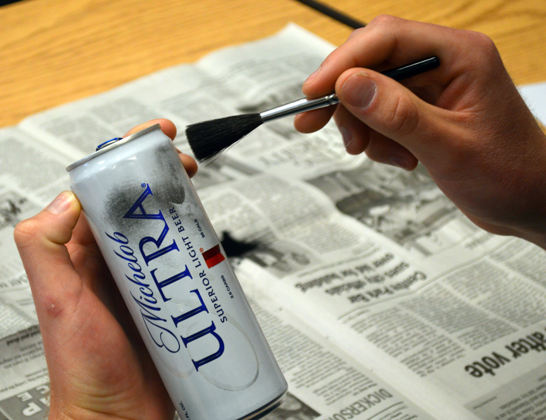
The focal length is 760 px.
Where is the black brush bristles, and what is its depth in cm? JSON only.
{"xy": [219, 134], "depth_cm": 44.2}
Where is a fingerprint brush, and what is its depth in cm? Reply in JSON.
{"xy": [244, 124], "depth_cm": 43.8}
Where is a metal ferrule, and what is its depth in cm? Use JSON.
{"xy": [298, 107], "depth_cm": 43.1}
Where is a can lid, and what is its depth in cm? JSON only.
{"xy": [111, 145], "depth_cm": 36.7}
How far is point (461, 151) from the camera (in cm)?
43.2
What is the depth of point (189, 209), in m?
0.378
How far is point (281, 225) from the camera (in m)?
0.568
